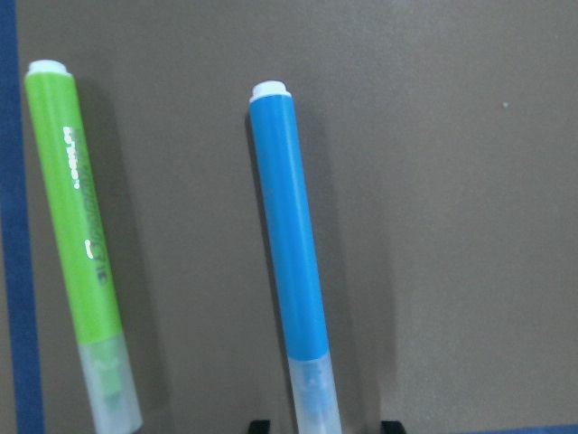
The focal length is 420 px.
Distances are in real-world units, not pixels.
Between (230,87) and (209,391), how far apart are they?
4.46 inches

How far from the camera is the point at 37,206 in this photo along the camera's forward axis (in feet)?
0.496

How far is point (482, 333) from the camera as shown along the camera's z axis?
160 millimetres

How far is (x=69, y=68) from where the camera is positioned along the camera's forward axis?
15.2cm

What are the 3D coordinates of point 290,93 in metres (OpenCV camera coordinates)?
(0.000, -0.046, 0.156)

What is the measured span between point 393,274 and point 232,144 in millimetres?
78

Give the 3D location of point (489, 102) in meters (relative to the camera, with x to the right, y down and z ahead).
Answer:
(0.076, -0.043, 0.159)

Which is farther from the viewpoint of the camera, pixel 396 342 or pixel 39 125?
pixel 396 342

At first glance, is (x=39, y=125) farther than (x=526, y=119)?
No

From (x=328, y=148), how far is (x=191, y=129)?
0.168 feet

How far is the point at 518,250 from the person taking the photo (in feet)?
0.526

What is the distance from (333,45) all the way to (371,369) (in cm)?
12.3

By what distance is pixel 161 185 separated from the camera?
0.504ft

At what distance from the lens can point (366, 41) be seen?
0.515ft

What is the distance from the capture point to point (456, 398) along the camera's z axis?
0.524 feet

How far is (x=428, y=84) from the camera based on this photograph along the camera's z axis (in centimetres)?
15.8

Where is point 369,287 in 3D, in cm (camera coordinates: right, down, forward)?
(3.1, 2.7, 15.8)

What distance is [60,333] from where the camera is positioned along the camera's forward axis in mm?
152

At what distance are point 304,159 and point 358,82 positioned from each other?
35 mm

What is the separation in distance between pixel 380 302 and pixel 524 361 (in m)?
0.061
